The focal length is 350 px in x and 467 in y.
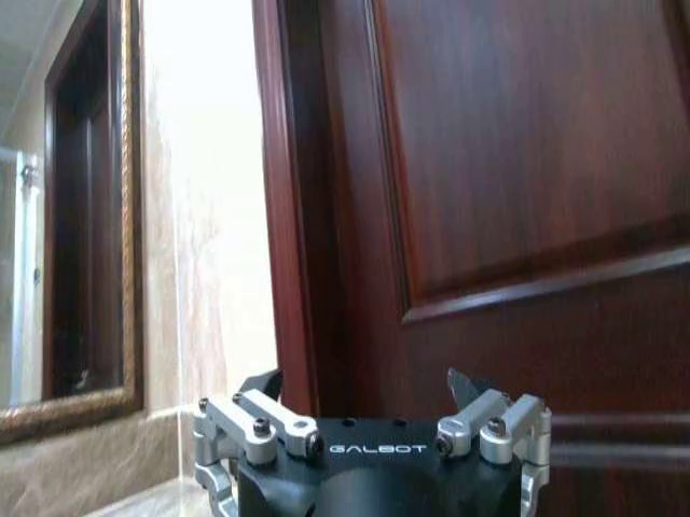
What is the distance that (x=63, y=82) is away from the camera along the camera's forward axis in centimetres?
153.4

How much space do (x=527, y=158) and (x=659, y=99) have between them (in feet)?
0.48

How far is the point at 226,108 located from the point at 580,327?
768mm

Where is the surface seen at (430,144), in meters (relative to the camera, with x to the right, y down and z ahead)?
(0.135, -0.149, 0.602)

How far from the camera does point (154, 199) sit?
0.90 meters

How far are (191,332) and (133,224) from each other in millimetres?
228

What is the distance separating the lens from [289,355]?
61.0 cm

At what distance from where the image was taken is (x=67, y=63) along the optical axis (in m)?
1.47

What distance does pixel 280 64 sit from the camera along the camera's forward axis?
674mm

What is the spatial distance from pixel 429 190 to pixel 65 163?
5.708 feet

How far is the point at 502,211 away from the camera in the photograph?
0.53m

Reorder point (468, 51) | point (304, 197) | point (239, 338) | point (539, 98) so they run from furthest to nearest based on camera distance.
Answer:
1. point (239, 338)
2. point (304, 197)
3. point (468, 51)
4. point (539, 98)

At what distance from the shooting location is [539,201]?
1.627 ft

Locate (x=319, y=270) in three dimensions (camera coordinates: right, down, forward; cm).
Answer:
(-5.8, 1.2, 65.5)

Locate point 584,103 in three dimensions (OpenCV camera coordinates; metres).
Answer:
(0.310, -0.157, 0.470)

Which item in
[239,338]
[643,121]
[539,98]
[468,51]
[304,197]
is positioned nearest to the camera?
[643,121]

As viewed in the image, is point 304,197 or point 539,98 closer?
point 539,98

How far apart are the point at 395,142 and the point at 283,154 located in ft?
0.68

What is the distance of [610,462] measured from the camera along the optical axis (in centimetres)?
42.6

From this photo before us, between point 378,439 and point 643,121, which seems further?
point 643,121

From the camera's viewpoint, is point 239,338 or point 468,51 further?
point 239,338

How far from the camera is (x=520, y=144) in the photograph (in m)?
0.52

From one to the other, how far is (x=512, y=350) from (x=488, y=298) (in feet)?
0.21
